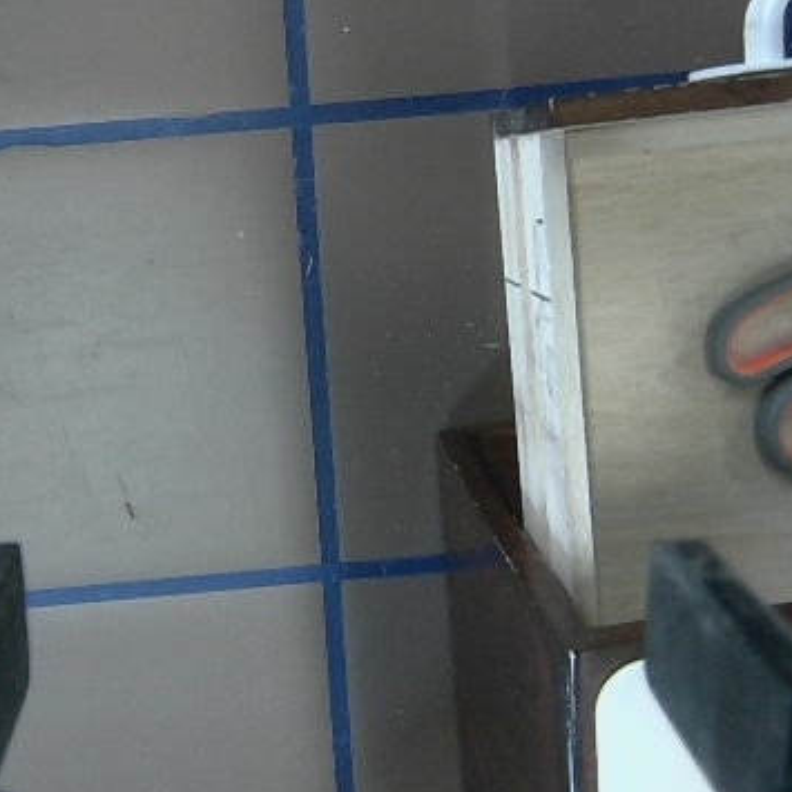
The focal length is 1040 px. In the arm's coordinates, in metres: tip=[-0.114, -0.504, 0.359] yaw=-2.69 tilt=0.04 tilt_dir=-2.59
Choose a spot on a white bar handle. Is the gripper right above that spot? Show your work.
White bar handle: pixel (766, 45)
Going straight down, the gripper lands at: (272, 231)
Offset right in the image ≈ 0.162 m
Offset up in the image ≈ 0.079 m
Image right, in the arm's axes = (cos(yaw), sin(yaw)) = (cos(-2.69), sin(-2.69)) = (-0.900, -0.436)
Image up, in the arm's axes = (-sin(yaw), cos(yaw)) = (0.436, -0.900)
Move = offset right · image right + offset up · image up = 0.162 · (-0.900, -0.436) + 0.079 · (0.436, -0.900) = (-0.111, -0.142) m
New position = tip + move = (-0.114, -0.504) + (-0.111, -0.142) = (-0.225, -0.646) m
Distance to move = √((-0.111)² + (-0.142)²) = 0.180 m
Lined up (within 0.02 m)? 0.180 ≥ 0.02, so no
